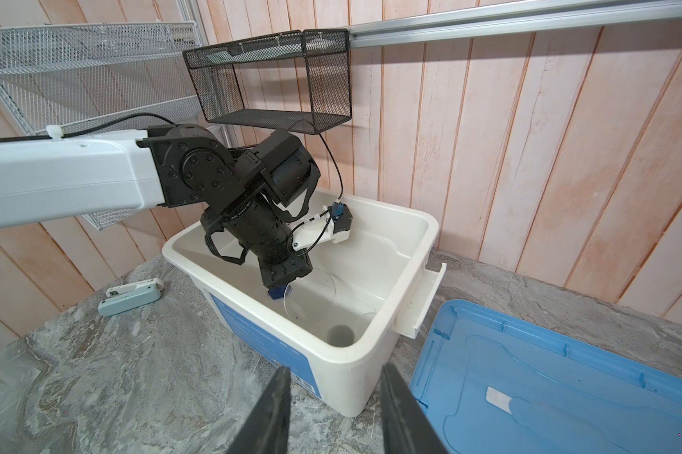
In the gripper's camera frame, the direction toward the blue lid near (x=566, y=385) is down.
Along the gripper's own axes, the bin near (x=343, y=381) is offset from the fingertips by 1.1 centimeters to the right, 15.0 centimeters down and 10.3 centimeters forward.
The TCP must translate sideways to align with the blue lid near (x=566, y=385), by 29.6 centimeters to the right.
